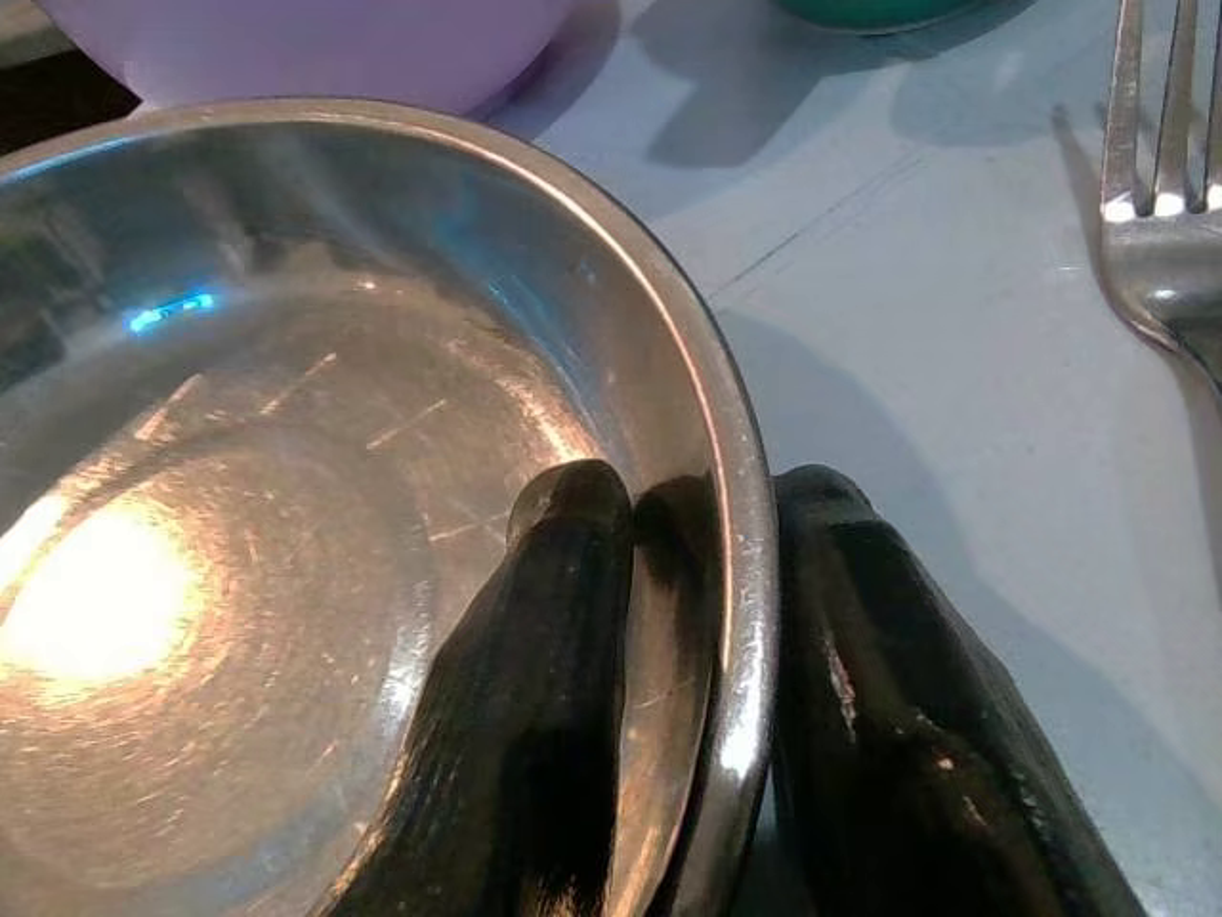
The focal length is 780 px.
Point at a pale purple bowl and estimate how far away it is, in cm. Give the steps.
Location: (443, 56)
Opposite edges: (92, 56), (535, 56)
Span in pixels = 535 - 92 = 443 px
Real span: about 8.8 cm
Distance from the camera = focal length * real span / span in pixels = 780 * 8.8 / 443 = 15.5 cm
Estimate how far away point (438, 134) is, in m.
0.115
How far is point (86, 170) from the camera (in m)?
0.135
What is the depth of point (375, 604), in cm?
11.9
